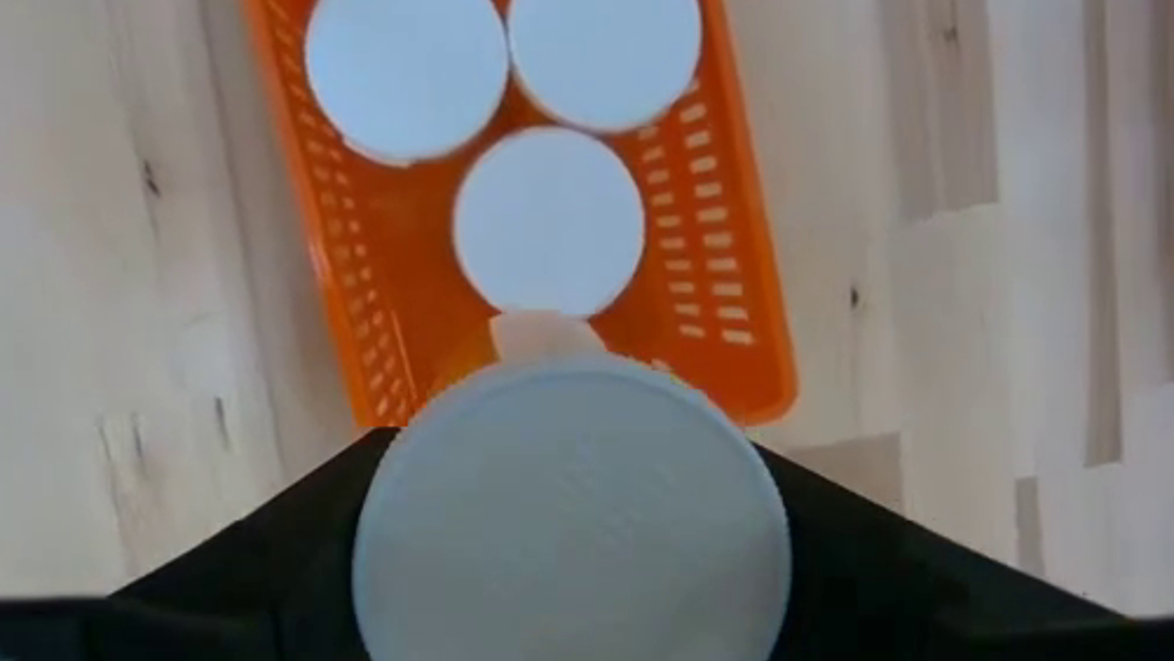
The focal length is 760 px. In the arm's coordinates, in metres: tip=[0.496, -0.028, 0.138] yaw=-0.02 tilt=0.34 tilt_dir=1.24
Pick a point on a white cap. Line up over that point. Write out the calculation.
White cap: at (570, 554)
Spot straight below the gripper: (558, 464)
Gap right in the picture ≈ -0.006 m
Gap up in the picture ≈ -0.003 m
Picture right, in the arm's axes = (cos(yaw), sin(yaw)) = (cos(-0.02), sin(-0.02)) = (1.000, -0.020)
Picture up, in the arm's axes = (-sin(yaw), cos(yaw)) = (0.020, 1.000)
Move = gap right · picture right + gap up · picture up = -0.006 · (1.000, -0.020) + (-0.003) · (0.020, 1.000) = (-0.006, -0.003) m
Target = tip + move = (0.496, -0.028) + (-0.006, -0.003) = (0.490, -0.031) m
Length of the move = √((-0.006)² + (-0.003)²) = 0.007 m
Lined up before moving (within 0.02 m)? 0.007 < 0.02, so yes
